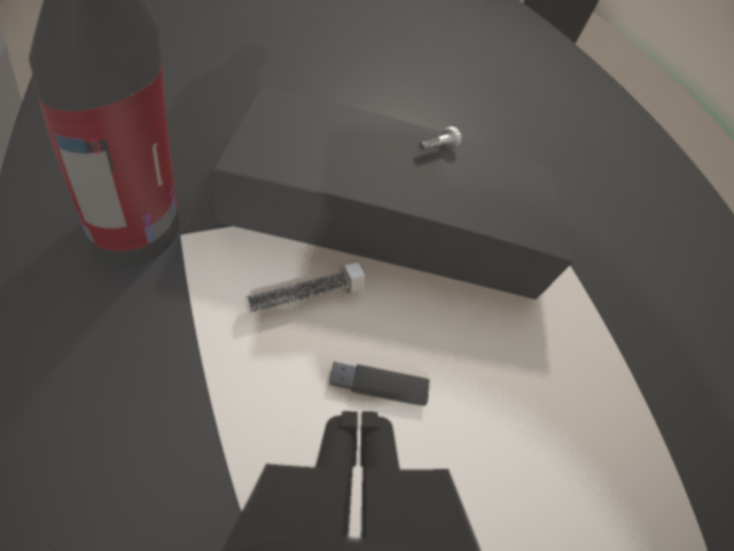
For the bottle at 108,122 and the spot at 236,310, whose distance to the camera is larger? The spot at 236,310
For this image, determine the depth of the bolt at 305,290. 22.9 centimetres
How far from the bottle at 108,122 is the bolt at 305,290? 13.1 centimetres
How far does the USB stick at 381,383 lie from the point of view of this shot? 21.3 centimetres
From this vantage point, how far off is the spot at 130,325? 20.3 centimetres
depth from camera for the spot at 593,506 20.3 centimetres
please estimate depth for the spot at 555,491 20.5 centimetres
